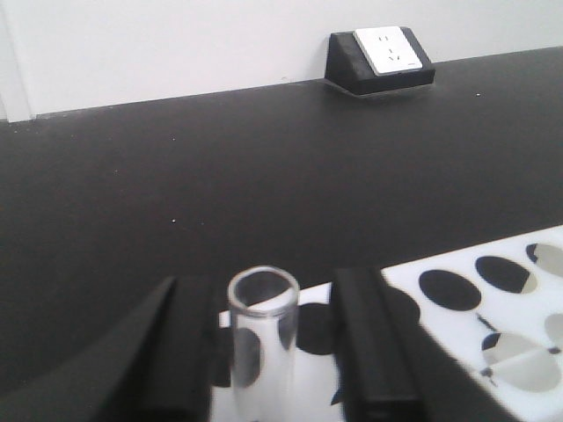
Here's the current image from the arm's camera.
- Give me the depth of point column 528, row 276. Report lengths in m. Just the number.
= 0.185
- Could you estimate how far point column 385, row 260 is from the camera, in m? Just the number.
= 0.332
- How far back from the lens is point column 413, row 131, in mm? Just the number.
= 536
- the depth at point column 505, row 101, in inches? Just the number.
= 24.9
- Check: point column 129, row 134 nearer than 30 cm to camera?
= no
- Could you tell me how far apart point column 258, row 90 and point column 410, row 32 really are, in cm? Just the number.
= 26.6
